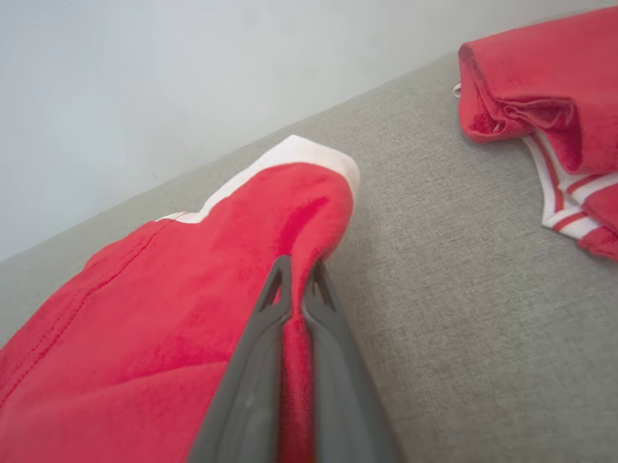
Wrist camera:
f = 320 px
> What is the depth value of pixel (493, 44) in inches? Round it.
8 in
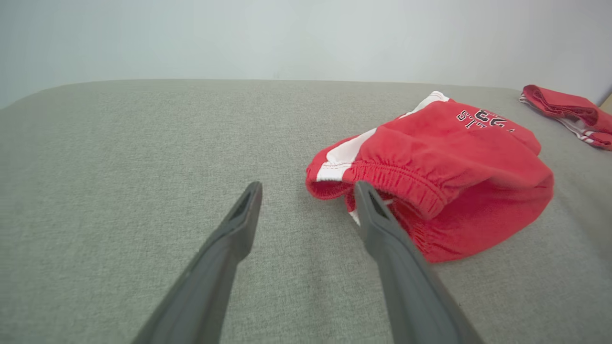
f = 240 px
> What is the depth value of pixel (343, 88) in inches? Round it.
15 in
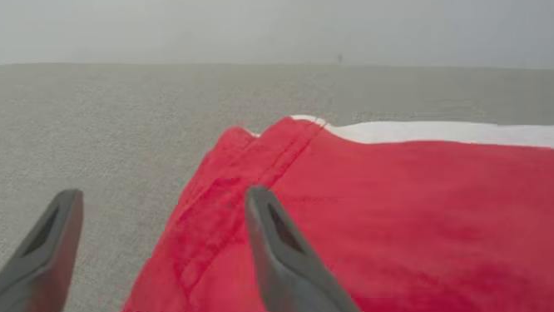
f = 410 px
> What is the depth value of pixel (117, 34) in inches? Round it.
24 in
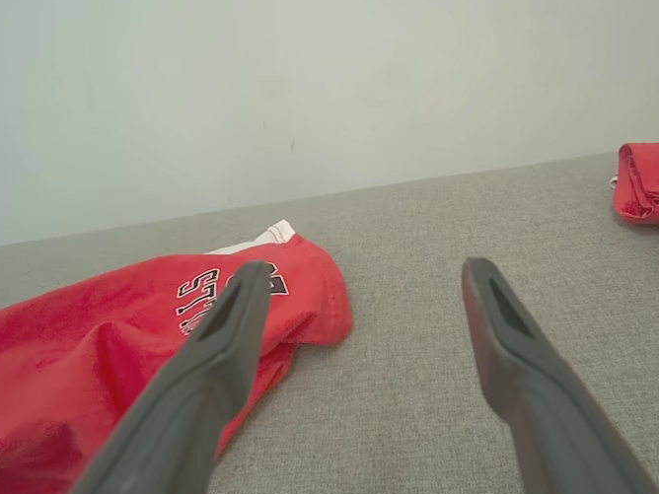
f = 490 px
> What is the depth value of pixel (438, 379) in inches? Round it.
9 in
